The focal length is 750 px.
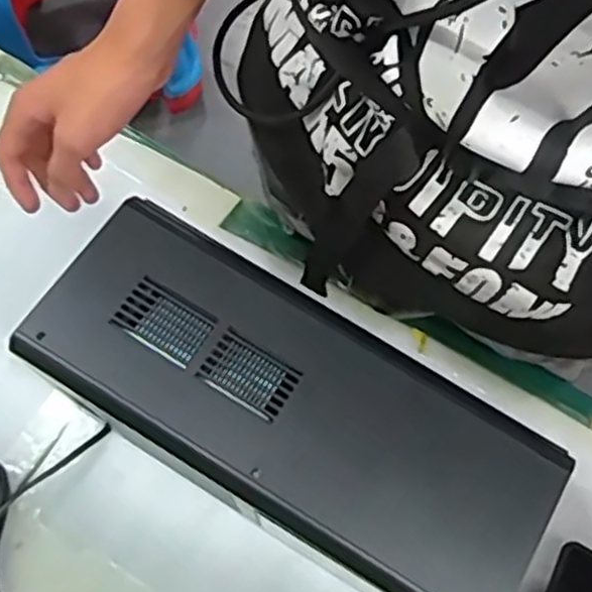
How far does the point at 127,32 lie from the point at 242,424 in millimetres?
249

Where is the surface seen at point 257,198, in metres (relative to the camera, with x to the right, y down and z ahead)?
(-0.038, -0.099, 0.759)

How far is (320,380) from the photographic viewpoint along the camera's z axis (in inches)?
19.34

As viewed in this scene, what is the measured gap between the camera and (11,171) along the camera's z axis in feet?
1.72

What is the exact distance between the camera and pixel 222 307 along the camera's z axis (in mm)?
504

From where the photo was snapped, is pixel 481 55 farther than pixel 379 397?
No

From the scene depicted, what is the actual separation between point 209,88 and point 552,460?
19.27 inches

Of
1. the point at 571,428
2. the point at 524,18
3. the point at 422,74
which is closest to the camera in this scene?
the point at 524,18

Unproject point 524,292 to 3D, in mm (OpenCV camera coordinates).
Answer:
(125, -2, 399)

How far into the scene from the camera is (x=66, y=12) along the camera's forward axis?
1768mm

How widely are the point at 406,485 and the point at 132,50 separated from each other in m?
0.32

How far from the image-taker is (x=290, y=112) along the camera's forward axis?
0.46m

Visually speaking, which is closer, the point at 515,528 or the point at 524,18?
the point at 524,18

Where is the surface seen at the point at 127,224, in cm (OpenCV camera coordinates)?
(-11.5, -4.9, 52.6)

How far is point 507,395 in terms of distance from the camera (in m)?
0.69

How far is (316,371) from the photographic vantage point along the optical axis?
1.616 ft

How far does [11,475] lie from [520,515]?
42.6cm

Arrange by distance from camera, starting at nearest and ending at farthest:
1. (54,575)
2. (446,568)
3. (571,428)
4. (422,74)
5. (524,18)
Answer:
(524,18)
(422,74)
(446,568)
(54,575)
(571,428)

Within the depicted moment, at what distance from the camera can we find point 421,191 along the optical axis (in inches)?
15.68

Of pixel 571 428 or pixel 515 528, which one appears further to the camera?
pixel 571 428

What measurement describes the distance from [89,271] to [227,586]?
29.2 cm

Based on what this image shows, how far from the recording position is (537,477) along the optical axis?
46.8cm

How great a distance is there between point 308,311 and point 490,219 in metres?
0.16
